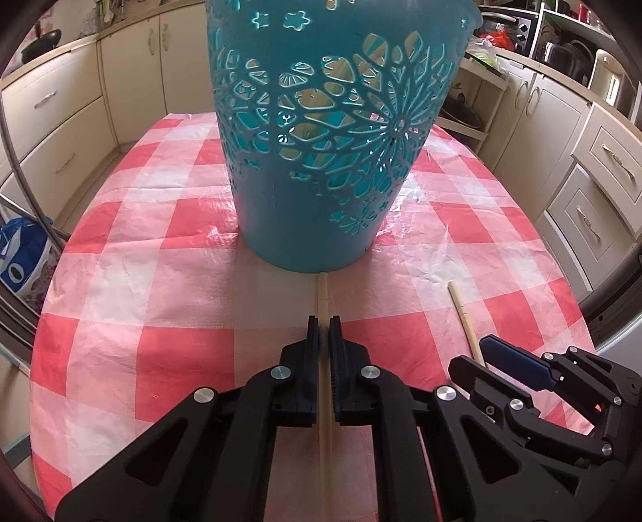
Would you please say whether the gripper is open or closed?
Nearly closed, around a stick
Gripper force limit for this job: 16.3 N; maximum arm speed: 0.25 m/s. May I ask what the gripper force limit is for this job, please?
16.3 N
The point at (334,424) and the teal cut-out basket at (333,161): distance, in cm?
Around 12 centimeters.
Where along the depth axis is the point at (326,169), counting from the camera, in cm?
Around 9 centimeters.
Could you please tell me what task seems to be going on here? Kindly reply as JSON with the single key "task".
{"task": "picking up wooden sticks, possibly to put them in the basket"}
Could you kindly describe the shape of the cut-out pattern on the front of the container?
Flower-like, with radiating petals
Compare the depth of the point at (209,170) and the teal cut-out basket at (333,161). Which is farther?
The point at (209,170).
